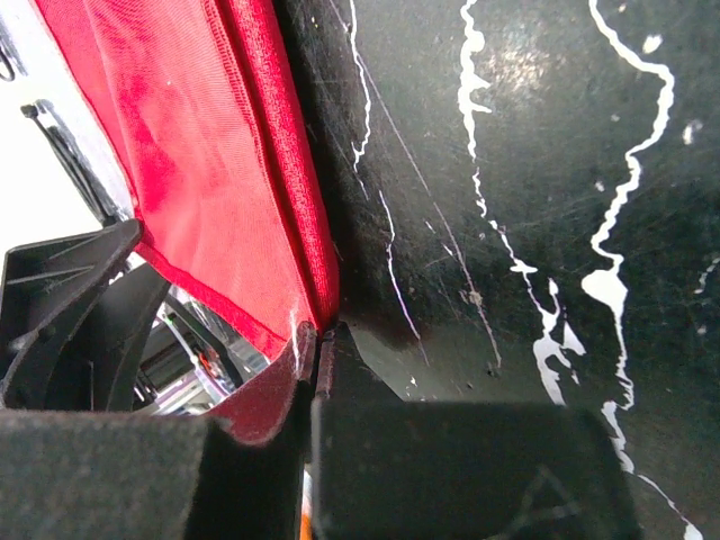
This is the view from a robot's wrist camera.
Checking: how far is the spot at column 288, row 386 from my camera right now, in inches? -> 3.6 inches
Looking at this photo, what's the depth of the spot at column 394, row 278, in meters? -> 0.126 meters
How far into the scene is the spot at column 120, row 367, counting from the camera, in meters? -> 0.295 meters
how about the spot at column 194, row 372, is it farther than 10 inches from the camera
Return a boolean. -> true
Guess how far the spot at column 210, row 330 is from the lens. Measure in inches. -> 16.9 inches
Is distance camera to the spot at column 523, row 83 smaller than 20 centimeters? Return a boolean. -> true
